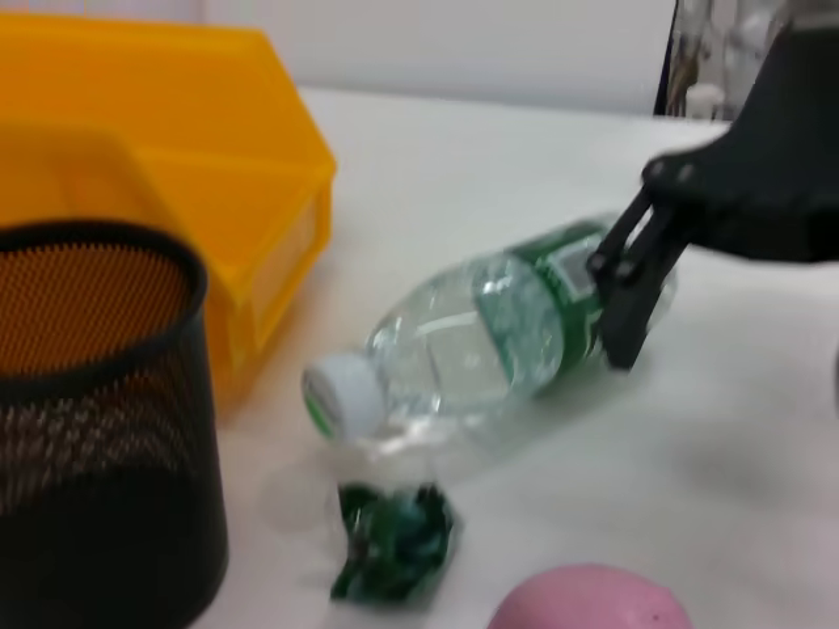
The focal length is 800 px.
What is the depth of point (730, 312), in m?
0.411
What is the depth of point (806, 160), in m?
0.238
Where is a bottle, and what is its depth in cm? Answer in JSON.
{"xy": [493, 328], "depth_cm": 30.8}
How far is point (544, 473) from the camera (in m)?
0.306
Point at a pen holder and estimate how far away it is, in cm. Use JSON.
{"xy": [114, 530], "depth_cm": 21.7}
